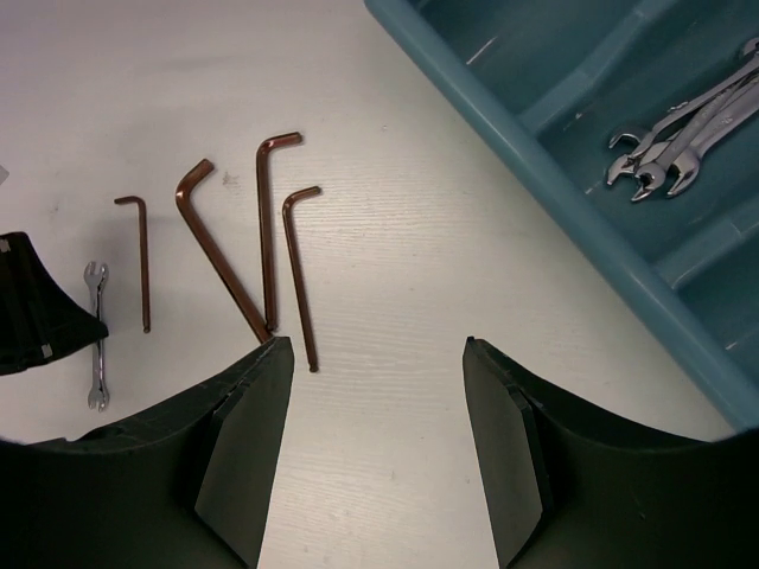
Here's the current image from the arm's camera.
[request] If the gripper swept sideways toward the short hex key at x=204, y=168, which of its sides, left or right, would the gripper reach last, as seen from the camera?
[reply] left
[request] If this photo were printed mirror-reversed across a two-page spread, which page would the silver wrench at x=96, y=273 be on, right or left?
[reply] right
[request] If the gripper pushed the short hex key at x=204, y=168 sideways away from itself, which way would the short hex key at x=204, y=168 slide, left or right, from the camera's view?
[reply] left
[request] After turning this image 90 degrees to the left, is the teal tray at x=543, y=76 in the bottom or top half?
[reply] top
